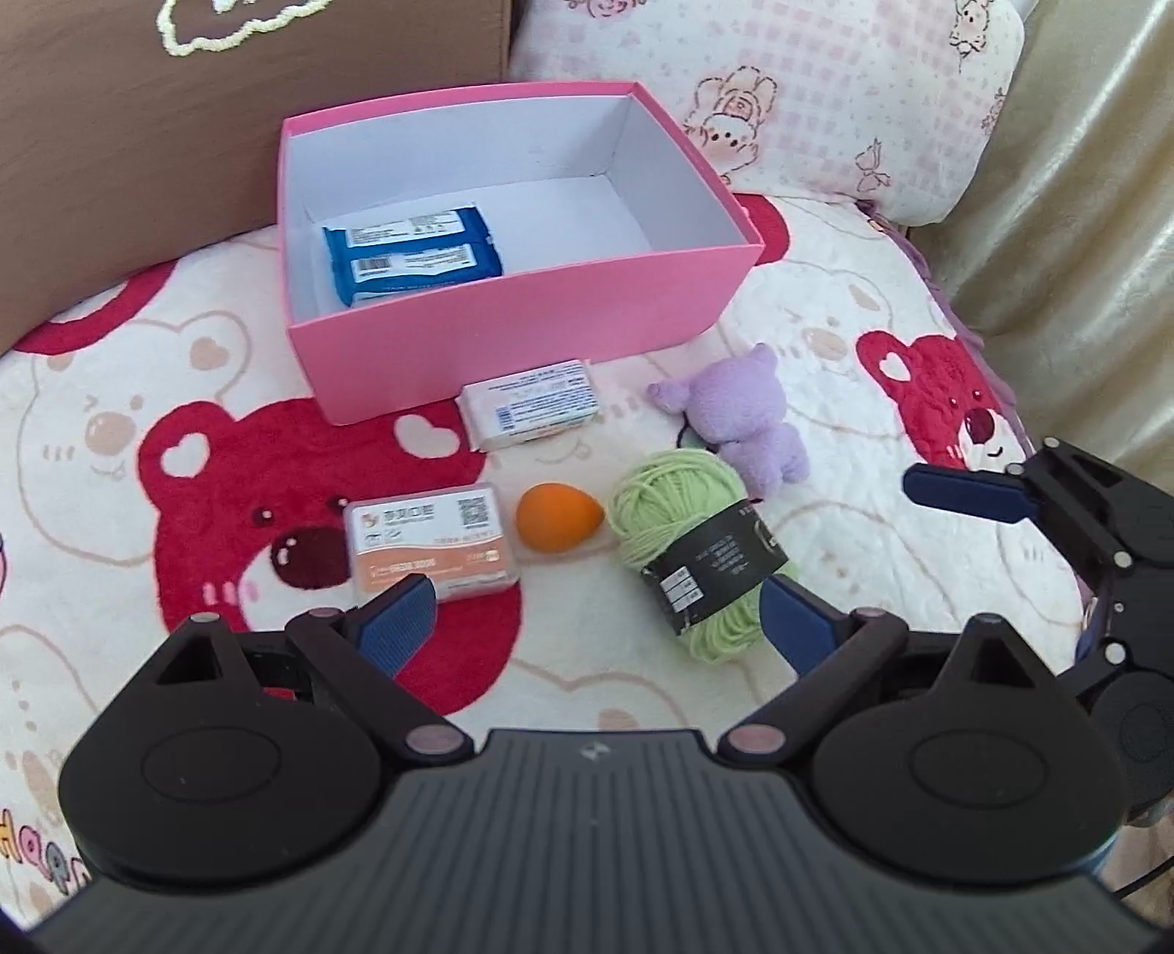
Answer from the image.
Edge to edge, how wide is the small white box at (529, 403) (mm)?
45
How much jaw opening does the orange egg-shaped sponge at (557, 516) require (mm)?
46
Estimate depth: the open pink box at (513, 322). Answer in mm.
303
Which lies at the greater depth: the blue packet at (414, 260) or the green yarn ball at (689, 542)?
blue packet
What's the depth of the purple plush at (740, 425) in this frame (mm)?
356
